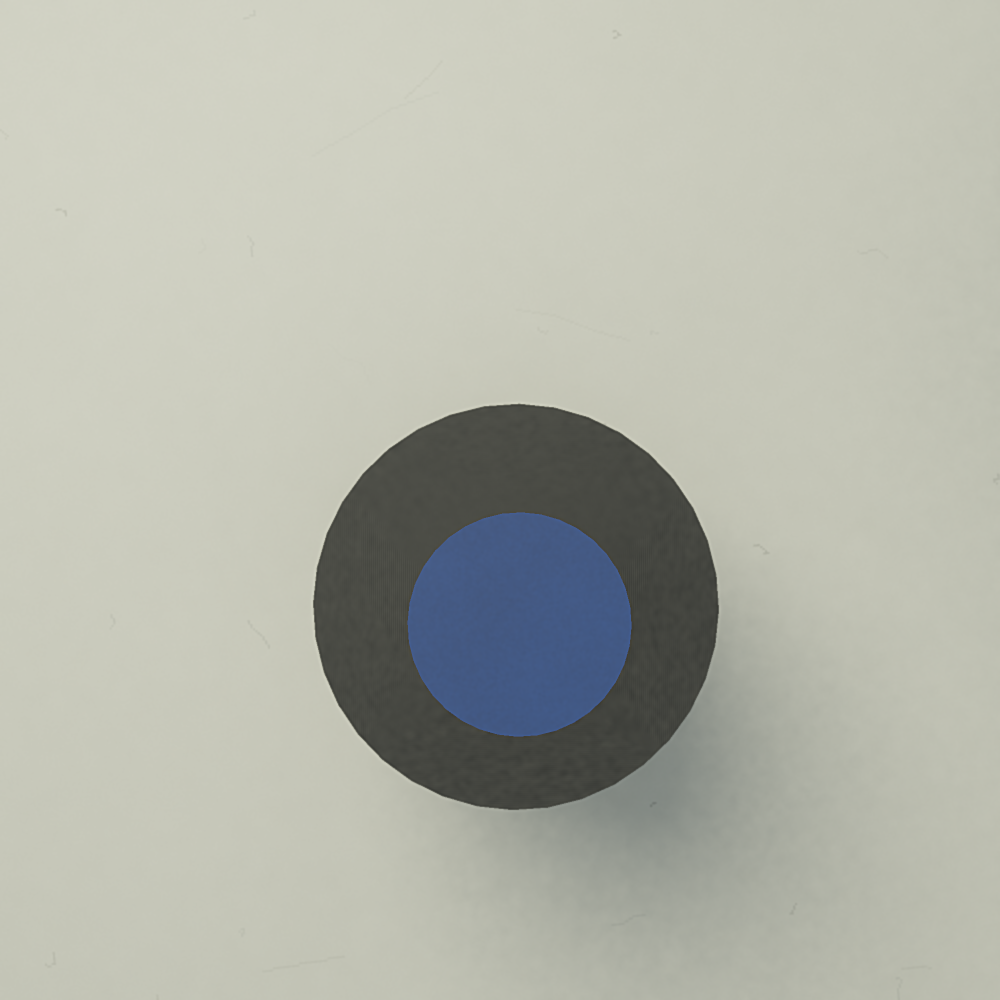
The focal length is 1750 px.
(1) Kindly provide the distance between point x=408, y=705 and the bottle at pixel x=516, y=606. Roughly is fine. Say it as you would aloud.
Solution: four centimetres
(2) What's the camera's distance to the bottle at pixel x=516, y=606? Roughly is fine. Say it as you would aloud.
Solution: twenty-three centimetres
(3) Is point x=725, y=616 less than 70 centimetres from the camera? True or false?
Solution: true
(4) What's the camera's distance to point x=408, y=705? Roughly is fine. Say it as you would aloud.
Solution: twenty-seven centimetres
